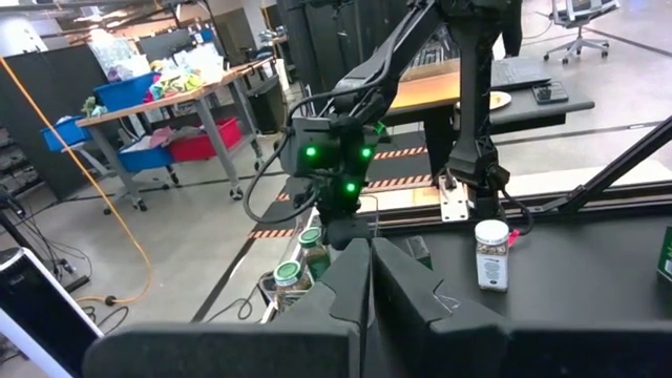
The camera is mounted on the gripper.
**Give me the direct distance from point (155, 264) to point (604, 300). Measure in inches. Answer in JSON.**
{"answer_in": 106.0}

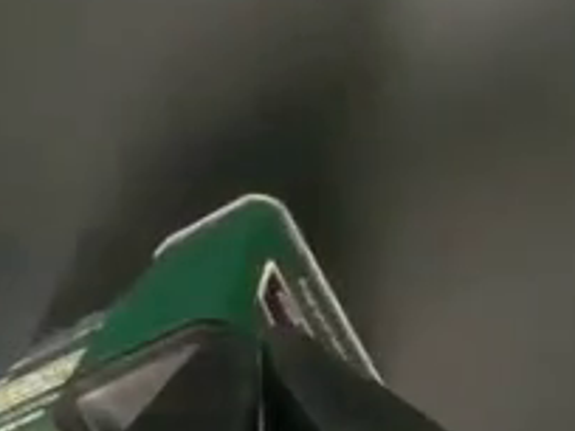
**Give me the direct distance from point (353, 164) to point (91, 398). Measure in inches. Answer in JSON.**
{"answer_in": 3.4}

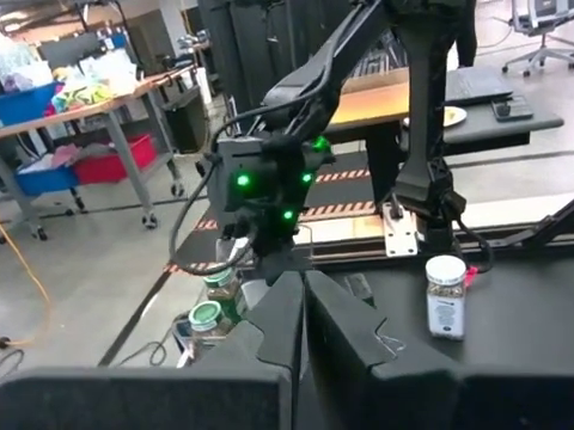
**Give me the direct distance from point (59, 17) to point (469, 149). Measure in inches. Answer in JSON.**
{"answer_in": 218.5}

